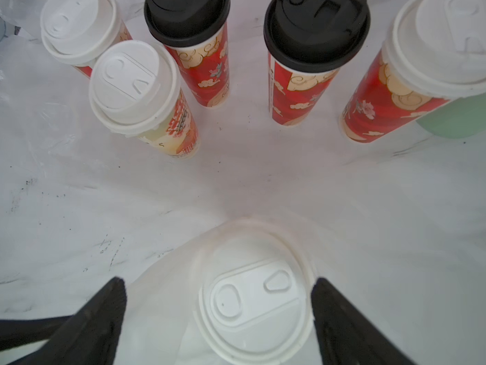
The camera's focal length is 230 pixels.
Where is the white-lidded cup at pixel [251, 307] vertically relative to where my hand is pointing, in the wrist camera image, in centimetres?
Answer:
down: 5.6
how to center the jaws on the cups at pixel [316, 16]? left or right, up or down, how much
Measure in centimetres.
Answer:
right: 8.2; up: 10.2
